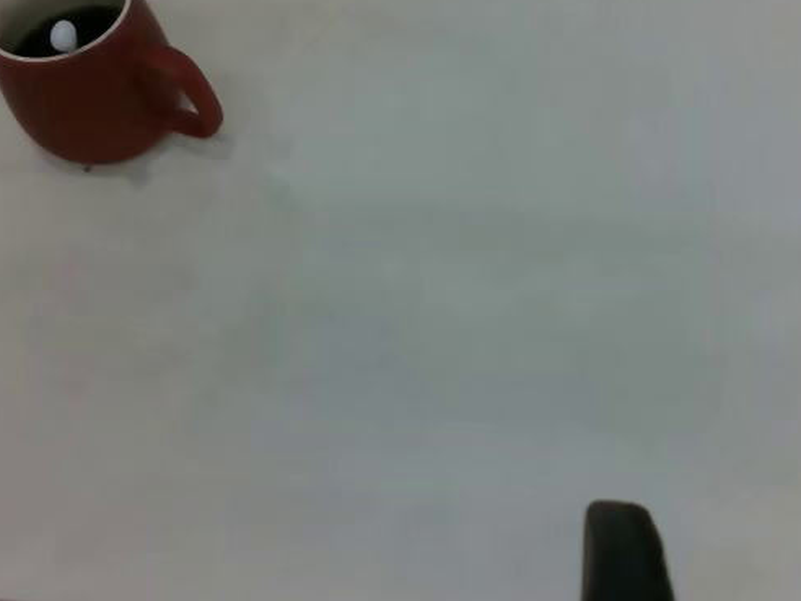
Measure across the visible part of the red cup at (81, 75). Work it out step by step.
Actual size ≈ 9.6 cm
Edge pixels: (20, 122), (155, 20)
Size in pixels = √((155 − 20)² + (122 − 20)²) = 169 px
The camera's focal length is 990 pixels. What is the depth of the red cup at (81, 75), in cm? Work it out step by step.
Depth = focal length × actual size ÷ size in pixels = 990 × 9.6 ÷ 169 = 56.2 cm
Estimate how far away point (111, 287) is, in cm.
53.5
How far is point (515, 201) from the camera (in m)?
0.559
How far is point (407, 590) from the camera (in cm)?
45.6
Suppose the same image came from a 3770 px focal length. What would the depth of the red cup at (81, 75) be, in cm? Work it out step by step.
Depth = focal length × actual size ÷ size in pixels = 3770 × 9.6 ÷ 169 = 214.2 cm
